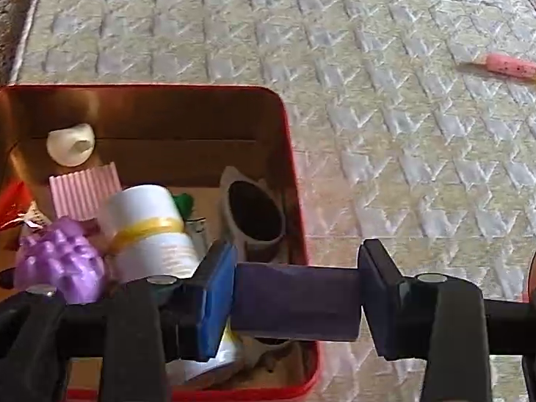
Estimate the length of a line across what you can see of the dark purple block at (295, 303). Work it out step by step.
Actual size ~ 1.8 cm
Opposite edges: (294, 339), (298, 266)
Size in the image = sqrt((298 - 294)**2 + (339 - 266)**2) = 73 px
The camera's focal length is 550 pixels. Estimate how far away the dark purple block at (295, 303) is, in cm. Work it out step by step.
Distance from the camera = focal length * actual size / size in the image = 550 * 1.8 / 73 = 13.6 cm
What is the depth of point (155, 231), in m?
0.27
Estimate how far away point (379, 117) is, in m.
0.41
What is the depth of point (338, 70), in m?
0.44
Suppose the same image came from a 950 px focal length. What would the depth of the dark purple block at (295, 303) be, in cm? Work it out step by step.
Distance from the camera = focal length * actual size / size in the image = 950 * 1.8 / 73 = 23.4 cm
